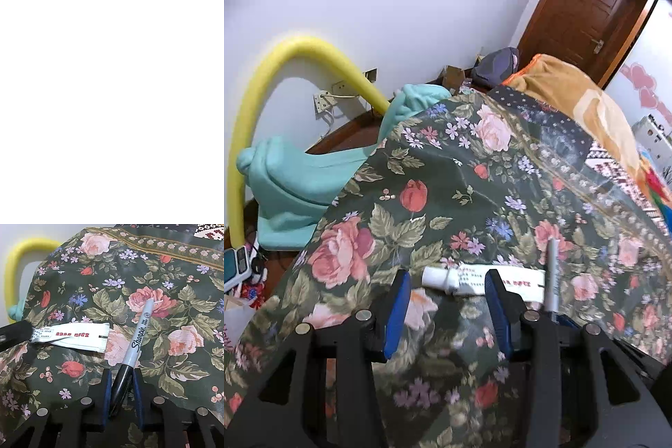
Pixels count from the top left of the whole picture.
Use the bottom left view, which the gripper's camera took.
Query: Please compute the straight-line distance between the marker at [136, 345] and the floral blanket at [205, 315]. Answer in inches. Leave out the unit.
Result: 3.1
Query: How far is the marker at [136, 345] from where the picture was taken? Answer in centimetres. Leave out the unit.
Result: 12.8
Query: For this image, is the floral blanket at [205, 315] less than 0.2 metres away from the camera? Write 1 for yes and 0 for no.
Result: 1
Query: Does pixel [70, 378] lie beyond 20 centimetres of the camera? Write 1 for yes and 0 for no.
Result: 0
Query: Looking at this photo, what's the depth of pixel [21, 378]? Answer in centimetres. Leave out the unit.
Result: 12.5
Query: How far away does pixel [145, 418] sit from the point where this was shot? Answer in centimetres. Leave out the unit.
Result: 6.5
